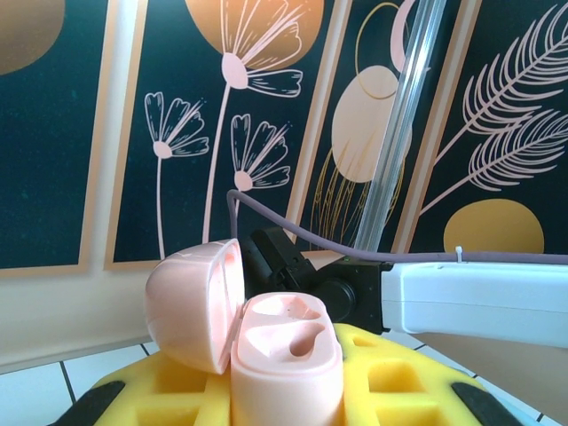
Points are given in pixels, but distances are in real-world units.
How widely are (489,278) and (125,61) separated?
447mm

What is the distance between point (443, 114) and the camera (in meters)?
0.750

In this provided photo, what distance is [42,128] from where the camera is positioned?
38.9 centimetres

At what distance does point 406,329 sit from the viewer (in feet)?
0.907

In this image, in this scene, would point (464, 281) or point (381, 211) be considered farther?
point (381, 211)

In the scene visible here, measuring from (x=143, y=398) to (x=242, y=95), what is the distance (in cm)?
53.2

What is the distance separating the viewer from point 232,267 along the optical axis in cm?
8.6

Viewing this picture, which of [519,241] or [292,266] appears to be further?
[519,241]

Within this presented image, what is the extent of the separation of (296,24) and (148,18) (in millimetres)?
247

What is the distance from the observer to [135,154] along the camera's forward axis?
463 millimetres

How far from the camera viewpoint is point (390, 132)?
2.680ft

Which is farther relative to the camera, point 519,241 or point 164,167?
point 519,241

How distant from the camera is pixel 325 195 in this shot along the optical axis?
29.10 inches

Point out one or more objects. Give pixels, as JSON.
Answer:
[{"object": "pale pink charging case", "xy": [286, 356]}]

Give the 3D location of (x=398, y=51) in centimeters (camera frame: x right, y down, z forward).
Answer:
(25.3, -35.7, 76.3)

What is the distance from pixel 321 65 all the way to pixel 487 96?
341 mm

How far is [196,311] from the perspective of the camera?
6.2 centimetres

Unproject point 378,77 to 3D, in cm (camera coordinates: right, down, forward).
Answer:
(20.4, -29.2, 74.2)
